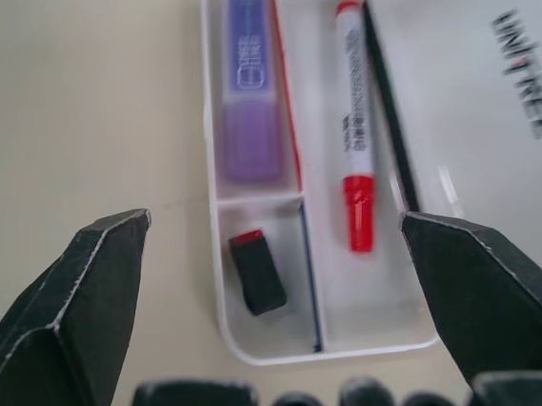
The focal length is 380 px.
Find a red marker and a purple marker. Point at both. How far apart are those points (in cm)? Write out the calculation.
Red marker: pixel (358, 183), depth ≈ 16.5 cm
Purple marker: pixel (252, 123), depth ≈ 17.7 cm
Gap across the image ≈ 5.4 cm
Depth gap = 17.7 - 16.5 = 1.2 cm
Straight-line distance = √(gap across the image² + depth gap²) = √(5.4² + 1.2²) = 5.5 cm
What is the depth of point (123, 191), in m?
0.17
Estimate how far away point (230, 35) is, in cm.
18.7
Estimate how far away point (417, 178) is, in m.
0.17
